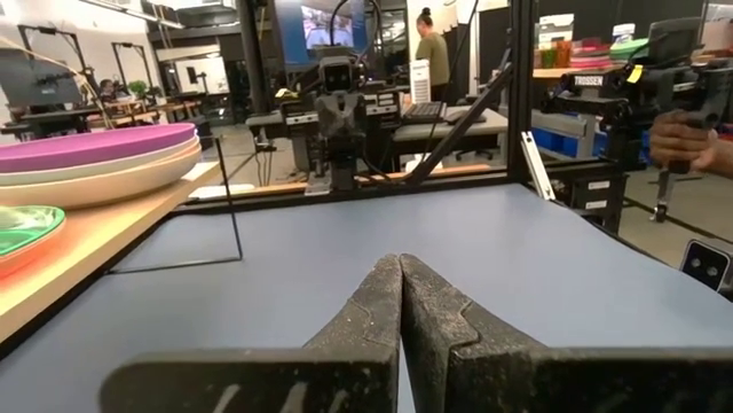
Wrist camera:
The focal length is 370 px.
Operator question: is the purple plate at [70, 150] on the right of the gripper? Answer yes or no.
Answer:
no
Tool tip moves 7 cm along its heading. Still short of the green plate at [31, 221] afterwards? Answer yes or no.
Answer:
yes
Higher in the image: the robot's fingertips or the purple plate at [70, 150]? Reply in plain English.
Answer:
In the image, the purple plate at [70, 150] appears higher than the robot's fingertips.
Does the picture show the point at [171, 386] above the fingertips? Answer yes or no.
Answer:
No.
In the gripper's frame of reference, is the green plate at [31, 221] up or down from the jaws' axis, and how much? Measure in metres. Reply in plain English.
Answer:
For the arm to point straight at the green plate at [31, 221], its up/down shift in the tool frame is 0.036 m down.
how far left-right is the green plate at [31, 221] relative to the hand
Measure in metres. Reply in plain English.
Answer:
The lateral offset of the green plate at [31, 221] from the gripper fingertips is 0.237 m left.
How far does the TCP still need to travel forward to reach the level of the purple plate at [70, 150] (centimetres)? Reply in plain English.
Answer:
The forward offset of the purple plate at [70, 150] from the gripper's fingertips along the tool axis is 19.5 cm.
